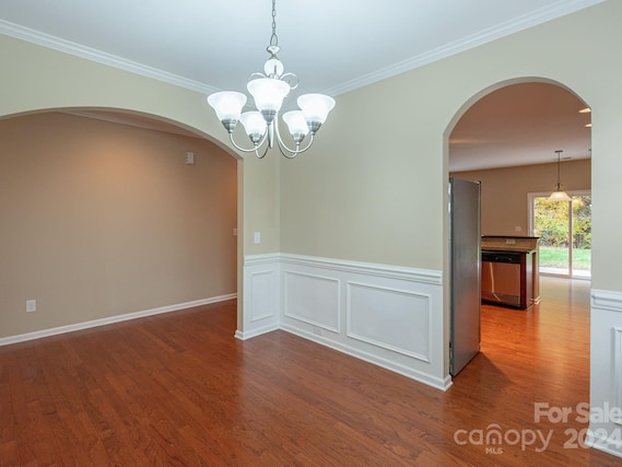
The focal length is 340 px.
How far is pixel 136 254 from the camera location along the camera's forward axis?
185 inches

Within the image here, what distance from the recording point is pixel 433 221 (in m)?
2.91

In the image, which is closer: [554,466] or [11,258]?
[554,466]

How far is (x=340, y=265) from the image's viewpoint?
142 inches

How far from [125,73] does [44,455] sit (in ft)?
9.57

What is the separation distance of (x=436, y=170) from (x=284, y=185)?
6.32 ft

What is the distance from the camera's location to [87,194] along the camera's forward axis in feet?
13.9

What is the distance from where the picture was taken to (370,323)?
338 cm

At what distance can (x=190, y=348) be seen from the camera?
3650 mm

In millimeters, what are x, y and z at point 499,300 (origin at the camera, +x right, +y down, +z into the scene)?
(2947, 1050, 5494)

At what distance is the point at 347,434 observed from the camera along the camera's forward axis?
2.25 meters

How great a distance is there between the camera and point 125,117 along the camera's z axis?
14.1 ft

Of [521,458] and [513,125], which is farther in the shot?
[513,125]

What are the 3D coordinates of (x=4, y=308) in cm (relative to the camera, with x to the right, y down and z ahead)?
(-342, 84, 367)

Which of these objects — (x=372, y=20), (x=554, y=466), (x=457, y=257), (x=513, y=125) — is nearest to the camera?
(x=554, y=466)

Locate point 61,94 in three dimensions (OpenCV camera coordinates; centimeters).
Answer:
(-197, -110, 262)

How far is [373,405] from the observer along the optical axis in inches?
103

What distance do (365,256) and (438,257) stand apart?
73 centimetres

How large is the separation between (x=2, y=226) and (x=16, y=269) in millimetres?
500

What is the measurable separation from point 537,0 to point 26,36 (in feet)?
11.6

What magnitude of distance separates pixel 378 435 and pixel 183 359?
6.75ft

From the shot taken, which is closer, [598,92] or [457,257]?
[598,92]

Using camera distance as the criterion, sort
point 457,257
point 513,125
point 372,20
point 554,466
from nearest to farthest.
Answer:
point 554,466, point 372,20, point 457,257, point 513,125
